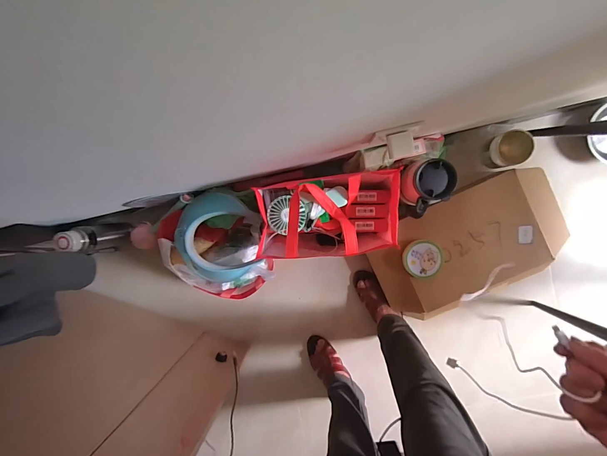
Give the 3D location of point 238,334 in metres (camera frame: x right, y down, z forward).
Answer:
(-0.194, 0.317, 0.913)

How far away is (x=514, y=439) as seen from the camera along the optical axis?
3.360 feet

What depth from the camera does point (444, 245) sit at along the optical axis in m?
0.83

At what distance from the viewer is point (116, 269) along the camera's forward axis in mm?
962

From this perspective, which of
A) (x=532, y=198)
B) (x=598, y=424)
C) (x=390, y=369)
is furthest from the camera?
(x=532, y=198)

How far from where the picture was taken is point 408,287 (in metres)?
0.83

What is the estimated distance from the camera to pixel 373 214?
74.3 cm

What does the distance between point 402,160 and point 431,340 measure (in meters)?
0.64

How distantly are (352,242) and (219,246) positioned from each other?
1.343 feet

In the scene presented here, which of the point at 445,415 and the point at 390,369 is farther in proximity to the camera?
the point at 390,369

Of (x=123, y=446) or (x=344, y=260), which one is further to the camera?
(x=344, y=260)

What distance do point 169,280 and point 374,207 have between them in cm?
79.7

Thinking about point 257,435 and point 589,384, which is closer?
point 589,384

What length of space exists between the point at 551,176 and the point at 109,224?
1.30m

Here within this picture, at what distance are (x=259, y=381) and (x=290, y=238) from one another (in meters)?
0.53

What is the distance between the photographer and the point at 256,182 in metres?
0.79

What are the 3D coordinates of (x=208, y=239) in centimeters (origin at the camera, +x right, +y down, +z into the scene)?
(-25.4, 3.1, 82.2)

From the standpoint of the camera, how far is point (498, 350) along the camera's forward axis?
3.064 ft

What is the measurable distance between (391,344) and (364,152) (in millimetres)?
466

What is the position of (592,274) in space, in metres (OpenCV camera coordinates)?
(0.794, 0.129, 0.842)

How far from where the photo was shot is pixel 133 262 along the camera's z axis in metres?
1.00

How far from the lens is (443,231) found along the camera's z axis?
0.83 meters

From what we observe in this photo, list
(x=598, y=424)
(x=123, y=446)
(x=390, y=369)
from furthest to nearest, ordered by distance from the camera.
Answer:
(x=390, y=369)
(x=123, y=446)
(x=598, y=424)
